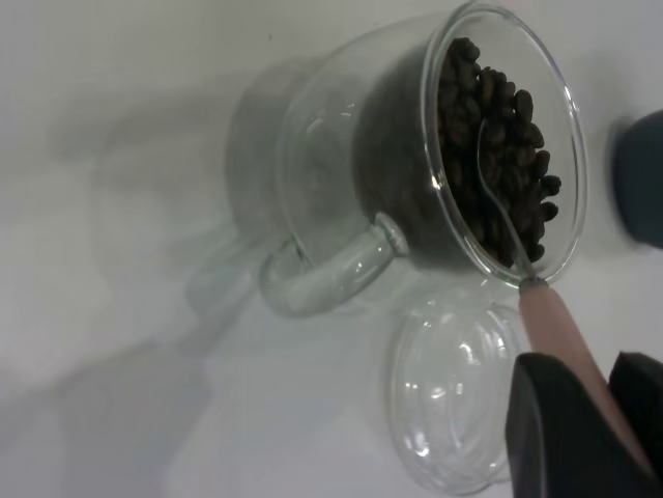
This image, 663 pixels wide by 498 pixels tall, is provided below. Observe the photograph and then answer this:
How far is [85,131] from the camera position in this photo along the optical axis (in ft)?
0.627

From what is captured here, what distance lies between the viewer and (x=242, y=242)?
0.223 metres

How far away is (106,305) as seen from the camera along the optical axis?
0.189 m

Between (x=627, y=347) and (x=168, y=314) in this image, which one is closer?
(x=168, y=314)

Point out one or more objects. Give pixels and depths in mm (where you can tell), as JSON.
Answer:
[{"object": "beans", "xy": [496, 155], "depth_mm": 202}, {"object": "cup", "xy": [342, 155]}]

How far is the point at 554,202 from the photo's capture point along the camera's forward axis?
0.739ft

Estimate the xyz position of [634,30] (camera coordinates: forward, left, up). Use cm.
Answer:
(47.2, -21.8, 16.7)

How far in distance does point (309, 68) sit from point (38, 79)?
0.105 meters

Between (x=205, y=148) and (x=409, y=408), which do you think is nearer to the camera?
(x=205, y=148)

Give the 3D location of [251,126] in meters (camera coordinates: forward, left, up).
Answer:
(0.231, 0.032, 0.048)

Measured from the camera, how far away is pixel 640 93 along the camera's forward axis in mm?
466

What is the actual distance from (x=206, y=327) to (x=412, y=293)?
0.103m

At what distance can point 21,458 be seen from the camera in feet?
0.558

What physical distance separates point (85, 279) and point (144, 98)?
6.2cm

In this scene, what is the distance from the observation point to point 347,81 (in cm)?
25.8

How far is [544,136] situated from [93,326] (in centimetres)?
16.0

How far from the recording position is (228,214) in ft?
0.724

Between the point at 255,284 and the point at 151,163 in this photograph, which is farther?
the point at 255,284
